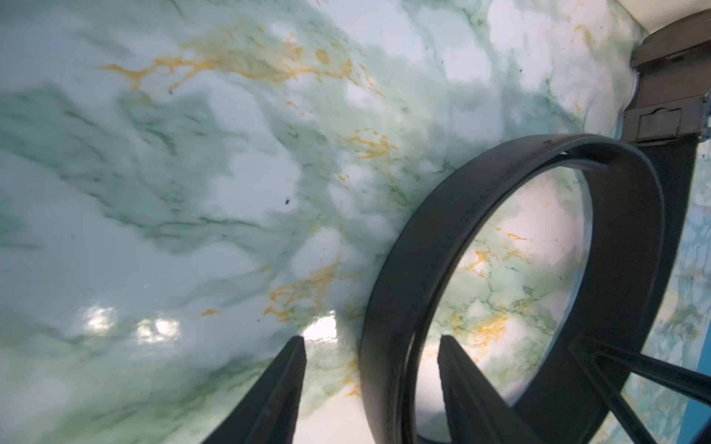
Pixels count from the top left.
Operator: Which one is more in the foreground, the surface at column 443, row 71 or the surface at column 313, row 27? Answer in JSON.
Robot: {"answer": "surface at column 313, row 27"}
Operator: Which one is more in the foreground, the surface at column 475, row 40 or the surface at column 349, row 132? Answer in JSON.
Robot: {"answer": "surface at column 349, row 132"}
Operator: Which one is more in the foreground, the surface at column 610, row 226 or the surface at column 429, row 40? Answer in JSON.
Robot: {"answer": "surface at column 429, row 40"}
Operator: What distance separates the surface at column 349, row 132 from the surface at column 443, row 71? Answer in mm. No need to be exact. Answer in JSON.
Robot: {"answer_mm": 56}
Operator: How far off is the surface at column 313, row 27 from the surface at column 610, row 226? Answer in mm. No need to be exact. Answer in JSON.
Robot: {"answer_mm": 233}
